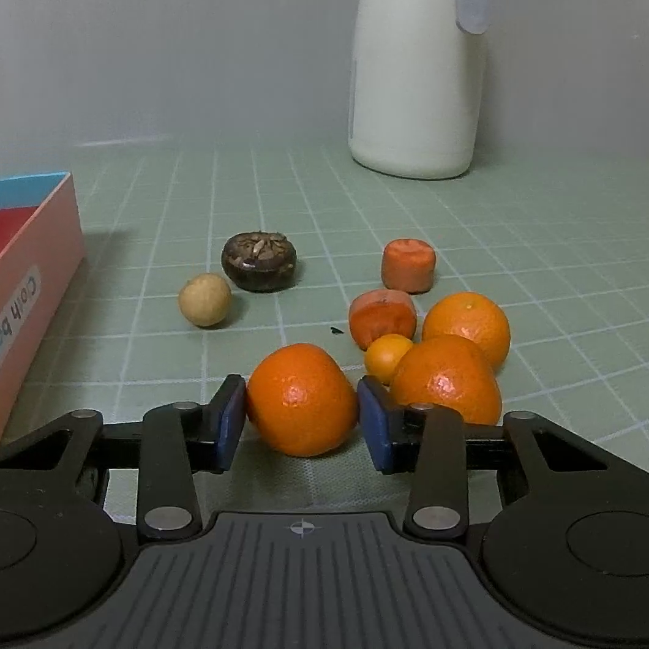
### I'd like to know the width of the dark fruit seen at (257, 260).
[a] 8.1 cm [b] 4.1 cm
b

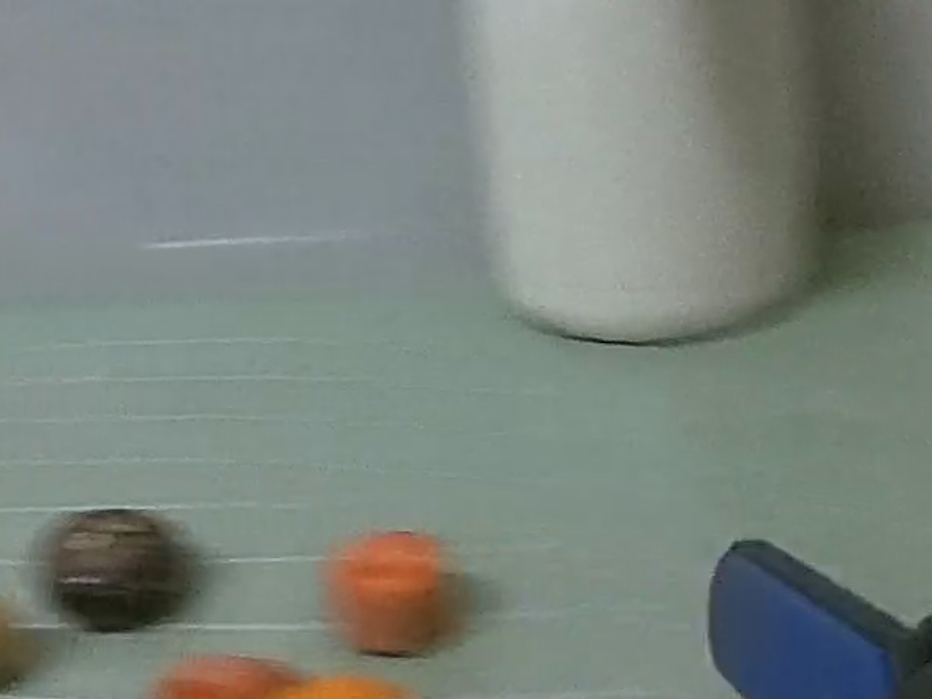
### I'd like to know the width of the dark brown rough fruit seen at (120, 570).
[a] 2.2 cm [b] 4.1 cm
b

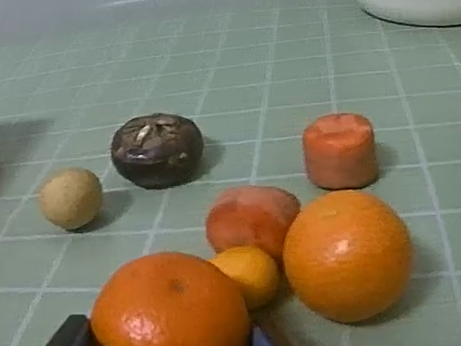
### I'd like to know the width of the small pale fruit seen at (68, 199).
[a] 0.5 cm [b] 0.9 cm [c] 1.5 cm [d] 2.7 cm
d

